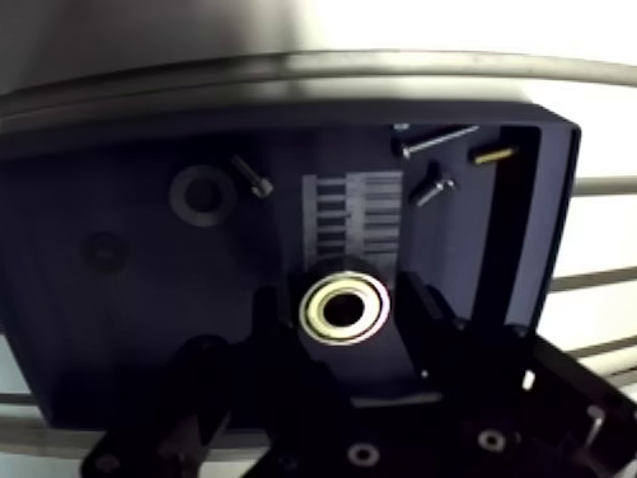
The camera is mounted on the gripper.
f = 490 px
Compared with the bearing at (345,305), is the dark tray at (68,191) closer to the camera? (Y/N) Y
how far apart pixel (346,115) and the dark tray at (68,191)
[cm] approx. 10.1cm
how far between the bearing at (345,305) and pixel (557,154)
[cm] approx. 9.6cm
Where along the depth axis is pixel (52,243), counting from the camera? [cm] approx. 16.7cm
What is the depth value of pixel (346,115)? [cm] approx. 14.6cm
For this image, determine the depth of pixel (12,188). [cm] approx. 15.3cm
